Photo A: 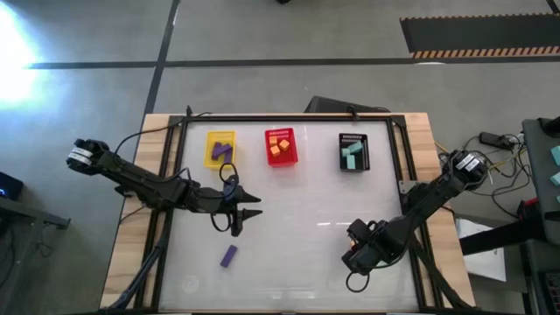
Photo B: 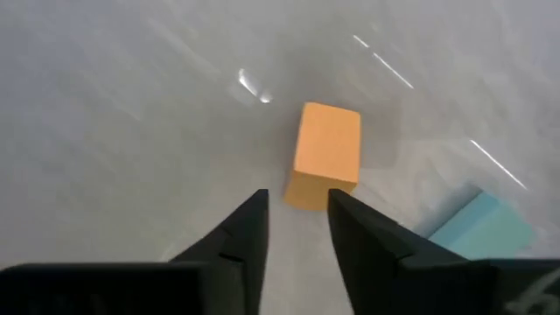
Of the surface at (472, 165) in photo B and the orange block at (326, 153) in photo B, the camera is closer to the orange block at (326, 153) in photo B.
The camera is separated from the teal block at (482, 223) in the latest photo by 5.8 in.
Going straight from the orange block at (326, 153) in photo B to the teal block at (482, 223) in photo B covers 3.6 in.
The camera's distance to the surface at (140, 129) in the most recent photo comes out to 6.4 in.
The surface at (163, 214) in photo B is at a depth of 7.1 in.
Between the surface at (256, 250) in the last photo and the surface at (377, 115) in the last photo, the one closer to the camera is the surface at (256, 250) in the last photo.
